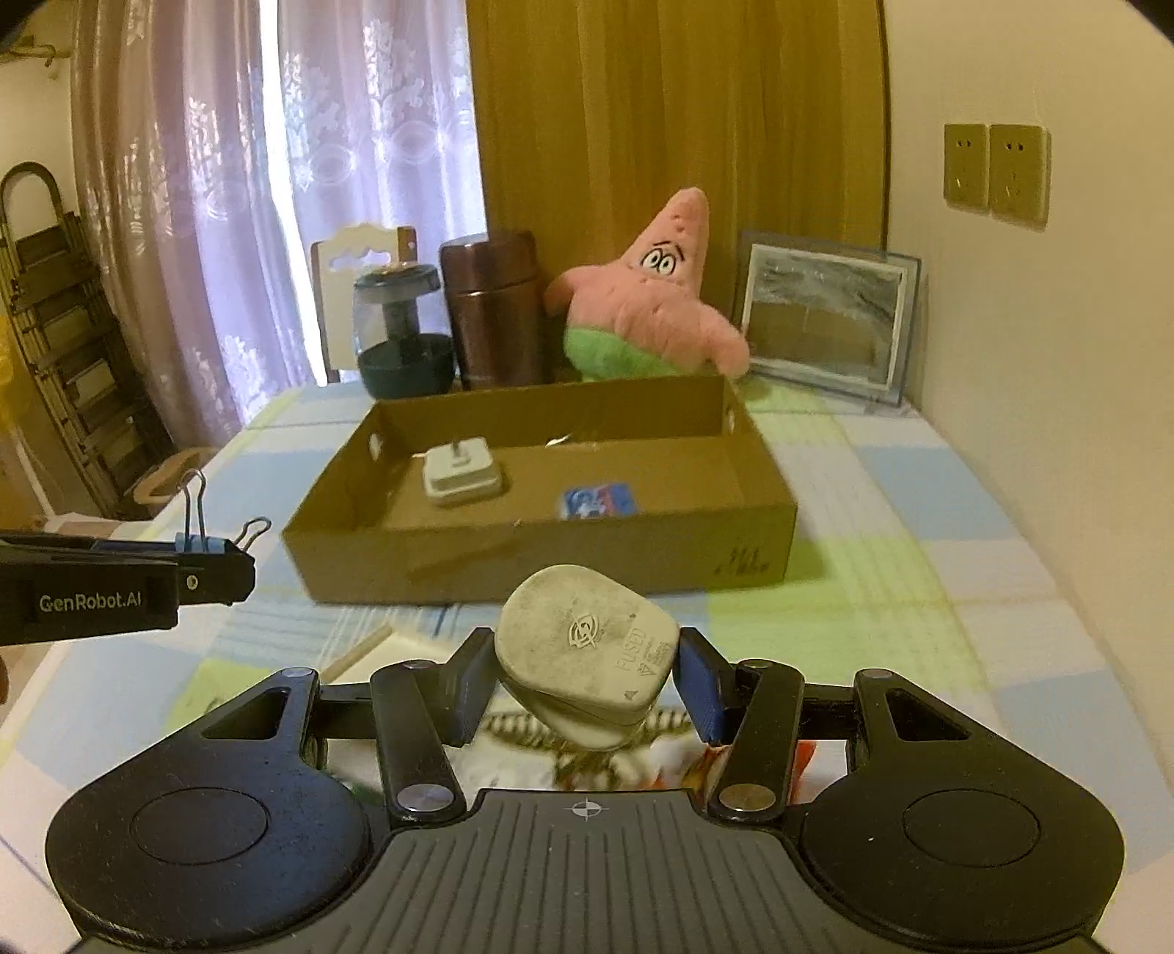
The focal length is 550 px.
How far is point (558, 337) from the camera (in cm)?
62.3
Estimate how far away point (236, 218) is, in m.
1.282
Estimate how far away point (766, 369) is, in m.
0.607
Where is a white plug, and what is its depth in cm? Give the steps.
Position in the image: (584, 654)
Edges: (501, 611), (656, 698)
Size in pixels = √((656 − 501)² + (698 − 611)²) = 178 px
True size ≈ 4.3 cm
Distance from the camera = focal length × true size / size in pixels = 550 × 4.3 / 178 = 13.3 cm
